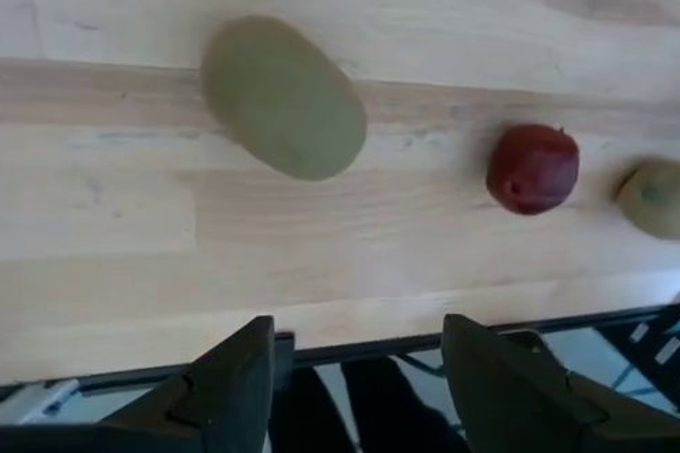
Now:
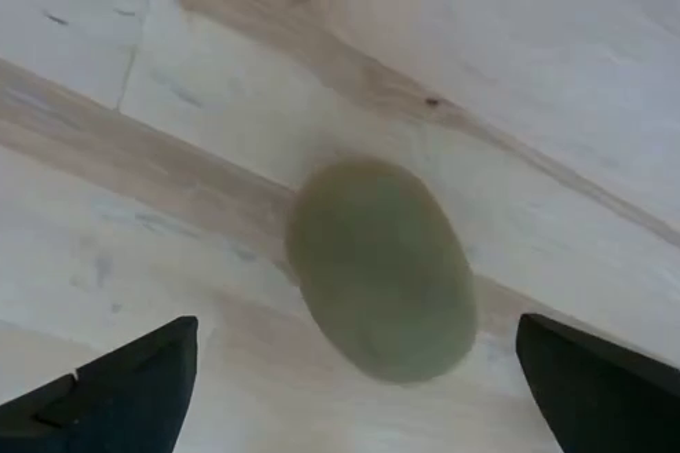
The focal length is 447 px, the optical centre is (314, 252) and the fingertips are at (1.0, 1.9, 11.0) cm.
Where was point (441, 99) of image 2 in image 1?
out of view
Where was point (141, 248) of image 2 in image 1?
[113, 161]
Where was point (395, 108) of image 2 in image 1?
out of view
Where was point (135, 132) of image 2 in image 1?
[67, 71]
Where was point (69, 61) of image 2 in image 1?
out of view
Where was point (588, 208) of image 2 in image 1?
out of view
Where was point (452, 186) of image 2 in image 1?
[311, 14]
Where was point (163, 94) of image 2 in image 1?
[71, 30]
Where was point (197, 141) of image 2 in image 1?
[111, 59]
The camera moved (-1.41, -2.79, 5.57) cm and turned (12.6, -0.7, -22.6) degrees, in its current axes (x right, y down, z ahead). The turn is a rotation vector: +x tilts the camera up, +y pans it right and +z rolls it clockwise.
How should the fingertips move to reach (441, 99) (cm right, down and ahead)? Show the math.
Match in image 1: out of view, so can't triangulate
Depth by eye ≈ 13.8 cm
Right of the camera = (x - centre x) · depth / focal length = (441 - 314) · 13.8 / 447 = 3.9 cm
Down from the camera = (y - centre y) · depth / focal length = (99 - 252) · 13.8 / 447 = -4.7 cm
Offset = (right, down, depth) - fingertips = (3.9, -4.7, 13.8) - (1.0, 1.9, 11.0) = (2.9, -6.6, 2.8) cm
Between the fingers? no
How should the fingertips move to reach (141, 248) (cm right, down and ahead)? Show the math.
Match in image 1: (113, 161)
Lens distortion: small
Without the rotation = (113, 161) rotated by (-12.6, 0.7, 22.6) degrees = (156, 192)
Parallax in y = 192 - 248 = -56 px
Pixels from centre = 192 - 252 = -60 px
Depth = (focal length · move down - pixels from centre · move ahead) / parallax = (447 · (-2.79) - (-60) · 5.57) / (-56) = (-1247.13 - (-334.2)) / (-56) = -912.93 / (-56) = 16.3 cm
Right of the camera = (x - centre x) · depth / focal length = (141 - 314) · 16.3 / 447 = -6.3 cm
Down from the camera = (y - centre y) · depth / focal length = (248 - 252) · 16.3 / 447 = -0.1 cm
Offset = (right, down, depth) - fingertips = (-6.3, -0.1, 16.3) - (1.0, 1.9, 11.0) = (-7.3, -2.0, 5.3) cm
Between the fingers? no
